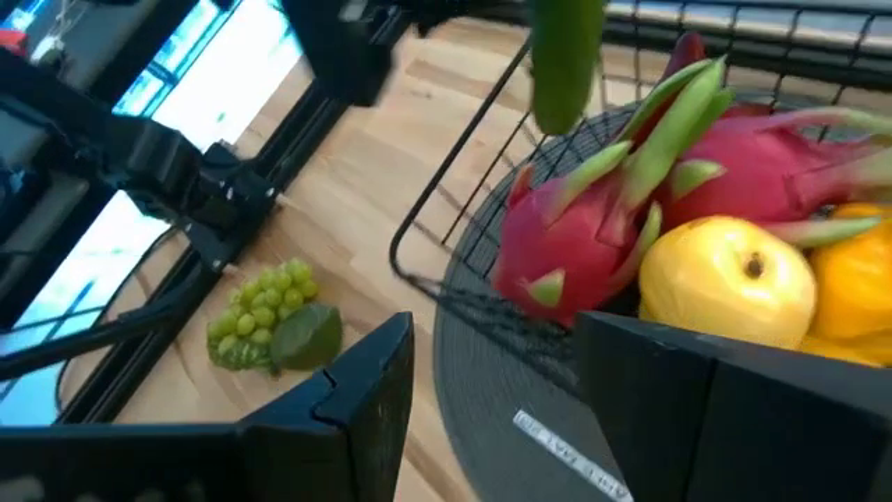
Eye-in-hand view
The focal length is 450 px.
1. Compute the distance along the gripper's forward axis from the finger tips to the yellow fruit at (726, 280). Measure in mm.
94 mm
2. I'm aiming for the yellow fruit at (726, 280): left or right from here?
Right
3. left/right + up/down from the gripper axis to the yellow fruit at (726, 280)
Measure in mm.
114 mm right / 29 mm down
